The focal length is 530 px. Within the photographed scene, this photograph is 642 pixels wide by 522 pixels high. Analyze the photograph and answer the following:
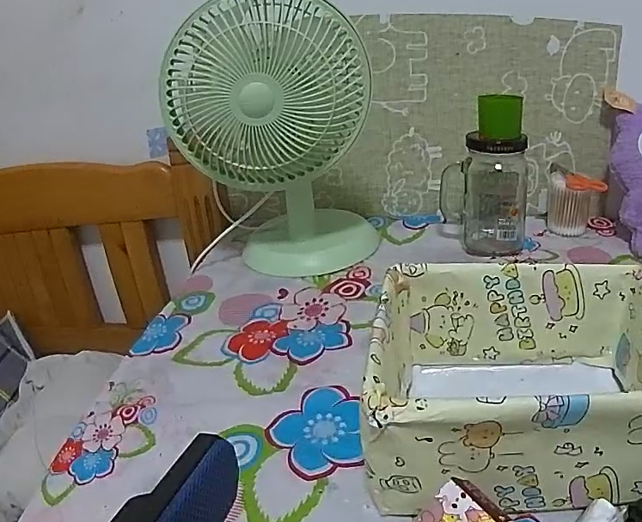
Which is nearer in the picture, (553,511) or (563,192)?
(553,511)

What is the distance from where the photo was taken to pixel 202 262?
0.688 metres

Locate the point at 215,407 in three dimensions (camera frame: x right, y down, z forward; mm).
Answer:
(-91, 117, 421)

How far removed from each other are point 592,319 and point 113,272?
2.488 feet

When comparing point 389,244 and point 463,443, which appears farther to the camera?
point 389,244

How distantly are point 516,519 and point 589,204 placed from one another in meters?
0.482

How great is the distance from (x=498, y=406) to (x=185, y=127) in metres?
0.430

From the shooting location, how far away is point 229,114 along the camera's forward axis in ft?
1.647

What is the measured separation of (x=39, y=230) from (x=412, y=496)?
32.62 inches

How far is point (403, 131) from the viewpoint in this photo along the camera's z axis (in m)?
0.714

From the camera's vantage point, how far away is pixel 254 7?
0.463m

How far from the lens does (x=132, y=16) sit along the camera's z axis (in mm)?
707

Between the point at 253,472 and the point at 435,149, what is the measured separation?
1.696ft

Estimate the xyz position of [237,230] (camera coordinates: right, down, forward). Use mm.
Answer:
(-122, -43, 765)

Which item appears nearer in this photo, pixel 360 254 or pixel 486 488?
pixel 486 488

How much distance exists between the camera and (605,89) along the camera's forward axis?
0.625 metres

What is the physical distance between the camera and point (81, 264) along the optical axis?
2.921 ft

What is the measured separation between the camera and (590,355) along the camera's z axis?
1.236 ft

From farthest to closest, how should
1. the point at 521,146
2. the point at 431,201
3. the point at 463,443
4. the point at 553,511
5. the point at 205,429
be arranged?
the point at 431,201
the point at 521,146
the point at 205,429
the point at 553,511
the point at 463,443

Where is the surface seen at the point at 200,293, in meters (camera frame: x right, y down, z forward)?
(-0.142, 0.036, 0.608)

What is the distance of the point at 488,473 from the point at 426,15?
22.98 inches

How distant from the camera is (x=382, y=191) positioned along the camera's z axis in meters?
0.755

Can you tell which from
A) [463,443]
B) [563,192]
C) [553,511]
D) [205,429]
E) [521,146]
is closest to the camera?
[463,443]
